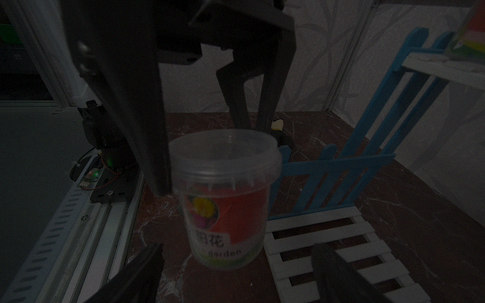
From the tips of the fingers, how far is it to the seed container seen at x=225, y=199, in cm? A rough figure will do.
3 centimetres

